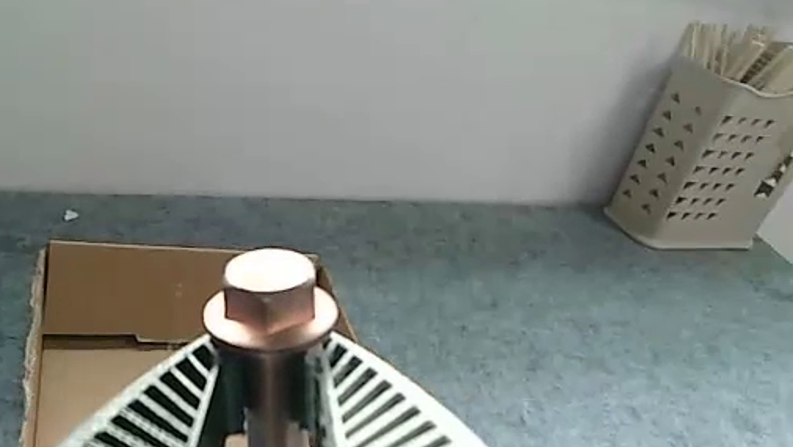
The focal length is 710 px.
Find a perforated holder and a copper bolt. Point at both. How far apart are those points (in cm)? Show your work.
Perforated holder: pixel (710, 138), depth ≈ 58.9 cm
Copper bolt: pixel (271, 391), depth ≈ 11.9 cm
Gap in the image plane ≈ 36.4 cm
Depth gap = 58.9 − 11.9 = 47.0 cm
Distance = √(gap in the image plane² + depth gap²) = √(36.4² + 47.0²) = 59.4 cm
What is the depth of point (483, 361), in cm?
44.5
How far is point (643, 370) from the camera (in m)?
0.475
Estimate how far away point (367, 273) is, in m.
0.501
